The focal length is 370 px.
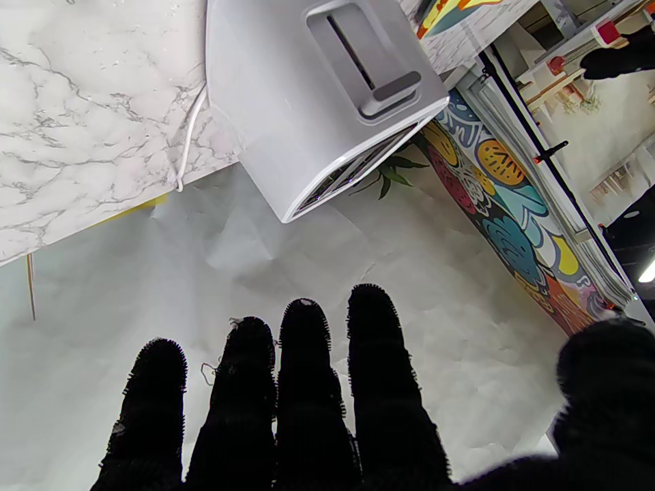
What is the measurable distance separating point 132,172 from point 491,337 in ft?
3.221

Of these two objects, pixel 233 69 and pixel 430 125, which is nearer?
pixel 233 69

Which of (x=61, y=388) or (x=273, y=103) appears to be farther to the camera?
(x=61, y=388)

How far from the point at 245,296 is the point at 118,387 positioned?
0.347 m

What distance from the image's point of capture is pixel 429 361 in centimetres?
95.0

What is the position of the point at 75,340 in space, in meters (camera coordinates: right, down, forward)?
(-0.486, 0.183, 0.685)

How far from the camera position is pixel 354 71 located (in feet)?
0.878

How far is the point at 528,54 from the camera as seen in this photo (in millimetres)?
2473

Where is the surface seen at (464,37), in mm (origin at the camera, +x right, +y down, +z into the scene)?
(290, -443, 815)

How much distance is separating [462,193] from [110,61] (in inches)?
45.24

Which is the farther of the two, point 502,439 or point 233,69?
point 502,439

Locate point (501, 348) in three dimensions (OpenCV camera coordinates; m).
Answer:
(0.477, 0.286, 1.053)

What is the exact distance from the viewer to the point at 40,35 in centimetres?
22.8

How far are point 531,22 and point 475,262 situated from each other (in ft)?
7.488

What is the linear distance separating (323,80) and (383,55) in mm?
54

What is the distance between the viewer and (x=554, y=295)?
48.77 inches

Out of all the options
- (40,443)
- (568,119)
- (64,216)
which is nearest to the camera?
(64,216)

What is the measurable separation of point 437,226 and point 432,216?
36 millimetres

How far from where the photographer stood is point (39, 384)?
63.0 cm

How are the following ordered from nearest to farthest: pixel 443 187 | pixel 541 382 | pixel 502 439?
pixel 502 439
pixel 541 382
pixel 443 187

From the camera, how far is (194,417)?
0.799m

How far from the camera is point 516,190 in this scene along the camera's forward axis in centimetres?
131.4

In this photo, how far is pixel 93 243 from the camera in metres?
0.760
